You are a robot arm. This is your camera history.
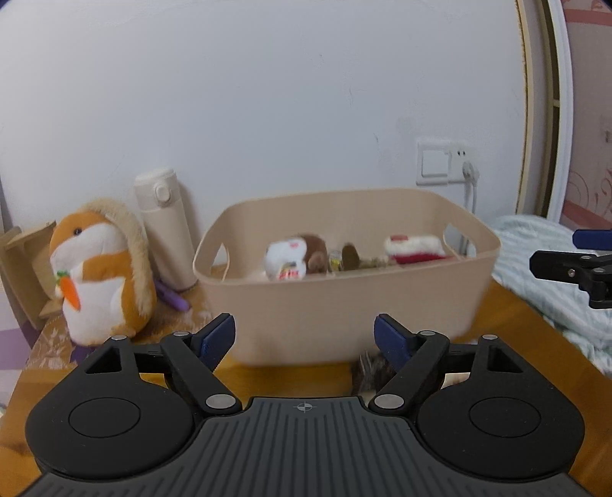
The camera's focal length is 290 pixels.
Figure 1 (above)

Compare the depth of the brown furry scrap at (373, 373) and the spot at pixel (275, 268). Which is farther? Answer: spot at pixel (275, 268)
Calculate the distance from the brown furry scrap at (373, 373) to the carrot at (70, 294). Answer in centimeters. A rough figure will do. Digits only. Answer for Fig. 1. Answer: 33
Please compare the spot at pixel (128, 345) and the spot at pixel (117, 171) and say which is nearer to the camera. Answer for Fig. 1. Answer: spot at pixel (128, 345)
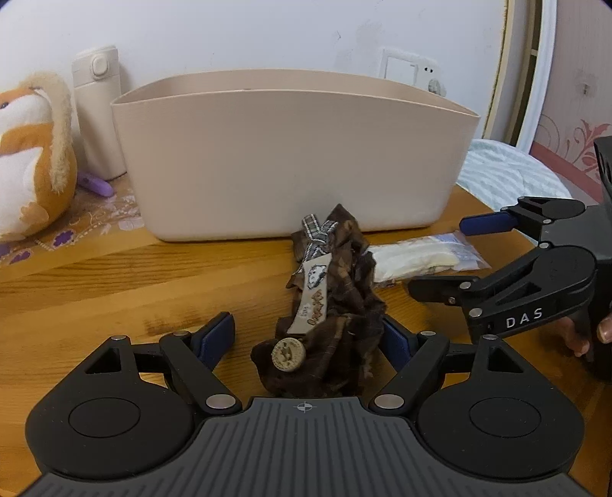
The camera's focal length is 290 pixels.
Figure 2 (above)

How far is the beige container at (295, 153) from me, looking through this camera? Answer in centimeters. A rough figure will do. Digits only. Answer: 17
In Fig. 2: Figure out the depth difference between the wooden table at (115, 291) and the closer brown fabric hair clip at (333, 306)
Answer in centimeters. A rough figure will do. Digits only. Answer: 4
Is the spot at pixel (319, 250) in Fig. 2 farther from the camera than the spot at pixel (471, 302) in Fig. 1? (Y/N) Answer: N.
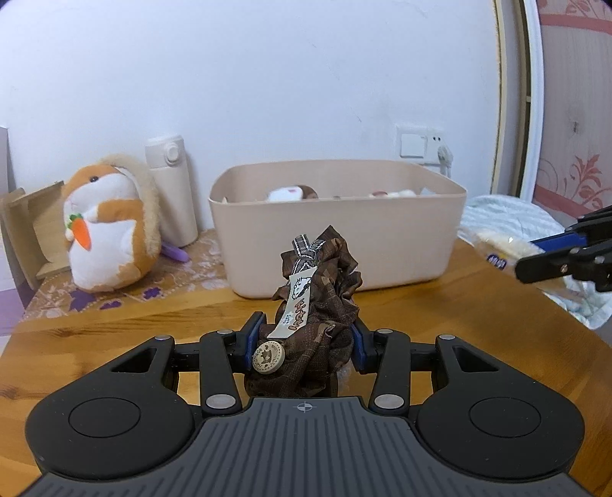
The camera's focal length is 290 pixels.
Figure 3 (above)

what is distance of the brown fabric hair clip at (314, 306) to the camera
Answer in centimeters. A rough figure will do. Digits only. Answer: 13
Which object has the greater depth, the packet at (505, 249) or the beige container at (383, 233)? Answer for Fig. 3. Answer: beige container
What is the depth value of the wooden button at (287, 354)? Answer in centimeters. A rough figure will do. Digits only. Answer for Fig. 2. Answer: 11
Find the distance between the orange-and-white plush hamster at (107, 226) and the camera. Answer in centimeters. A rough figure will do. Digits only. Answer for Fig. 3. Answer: 28
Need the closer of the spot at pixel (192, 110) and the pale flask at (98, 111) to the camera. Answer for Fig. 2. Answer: spot at pixel (192, 110)
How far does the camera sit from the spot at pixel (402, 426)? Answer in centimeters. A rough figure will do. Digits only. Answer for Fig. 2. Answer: 5
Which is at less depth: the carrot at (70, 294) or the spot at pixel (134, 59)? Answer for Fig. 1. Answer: carrot at (70, 294)
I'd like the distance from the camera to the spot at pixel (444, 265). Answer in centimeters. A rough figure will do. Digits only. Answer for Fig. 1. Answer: 21
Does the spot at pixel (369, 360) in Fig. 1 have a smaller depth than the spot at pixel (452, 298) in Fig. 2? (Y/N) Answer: N.
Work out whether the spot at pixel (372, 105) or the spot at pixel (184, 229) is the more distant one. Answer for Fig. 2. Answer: spot at pixel (184, 229)
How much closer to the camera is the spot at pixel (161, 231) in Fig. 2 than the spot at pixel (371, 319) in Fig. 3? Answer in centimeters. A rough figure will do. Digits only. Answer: 9
